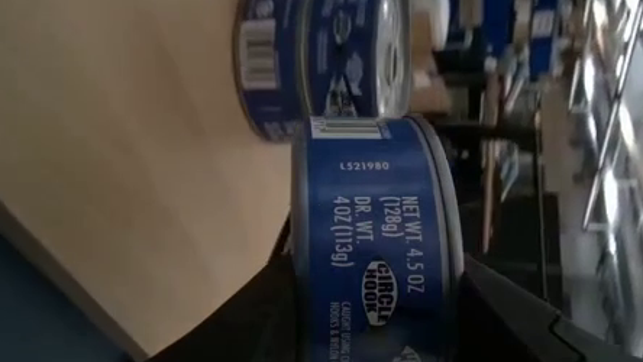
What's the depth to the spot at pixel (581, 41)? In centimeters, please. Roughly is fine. Around 484 centimetres
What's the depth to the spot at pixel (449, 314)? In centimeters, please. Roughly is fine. Around 9 centimetres
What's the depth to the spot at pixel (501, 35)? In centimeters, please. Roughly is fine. Around 420 centimetres
